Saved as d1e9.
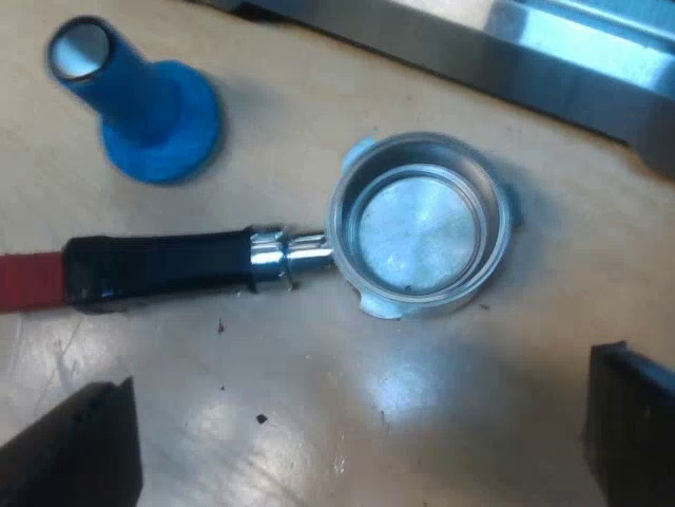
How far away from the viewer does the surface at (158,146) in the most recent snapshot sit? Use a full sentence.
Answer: Measured from the camera, the surface at (158,146) in the most recent snapshot is 25.2 cm away.
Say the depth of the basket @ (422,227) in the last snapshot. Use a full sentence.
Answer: From where the picture was taken, the basket @ (422,227) in the last snapshot is about 22.7 cm away.
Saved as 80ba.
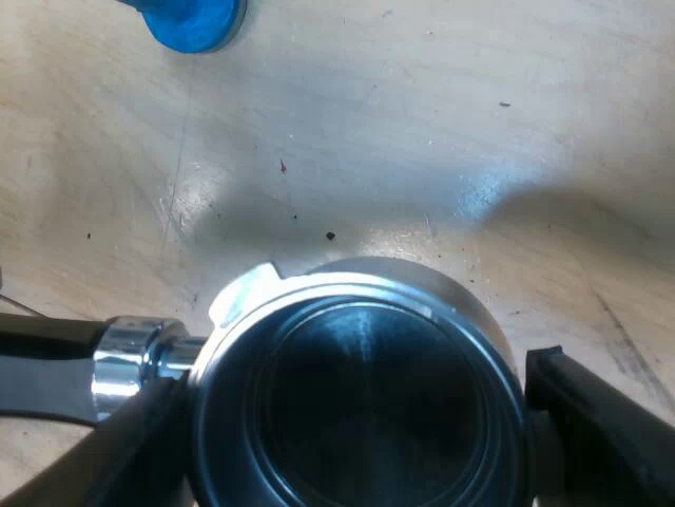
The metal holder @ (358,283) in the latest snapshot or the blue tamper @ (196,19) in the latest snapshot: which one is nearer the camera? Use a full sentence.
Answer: Between the metal holder @ (358,283) in the latest snapshot and the blue tamper @ (196,19) in the latest snapshot, the one that comes first in depth is the metal holder.
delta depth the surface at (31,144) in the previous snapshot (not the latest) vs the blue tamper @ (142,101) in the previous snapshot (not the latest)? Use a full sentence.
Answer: The depth gap between the blue tamper @ (142,101) in the previous snapshot (not the latest) and the farther surface at (31,144) in the previous snapshot (not the latest) is 5.3 cm.
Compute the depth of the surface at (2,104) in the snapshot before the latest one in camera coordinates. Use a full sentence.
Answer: By my estimate, the surface at (2,104) in the snapshot before the latest one is 28.7 cm from the camera.
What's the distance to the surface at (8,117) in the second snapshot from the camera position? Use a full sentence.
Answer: The estimated depth of the surface at (8,117) in the second snapshot from the camera is 35.3 cm.
